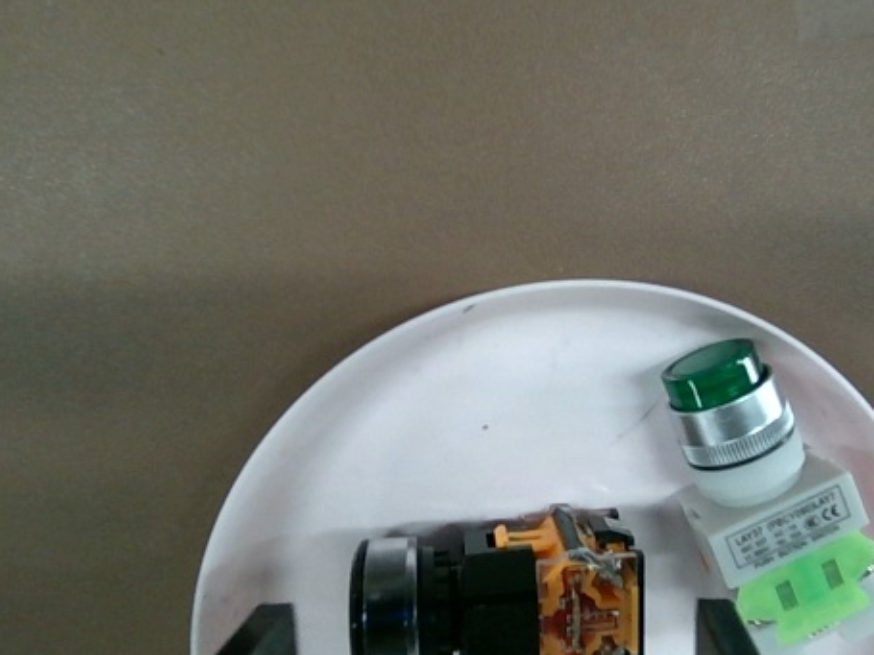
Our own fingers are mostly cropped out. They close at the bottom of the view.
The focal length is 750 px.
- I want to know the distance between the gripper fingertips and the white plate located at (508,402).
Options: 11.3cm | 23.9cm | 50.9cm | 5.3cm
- 5.3cm
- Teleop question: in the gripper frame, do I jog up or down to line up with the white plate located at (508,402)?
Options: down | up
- up
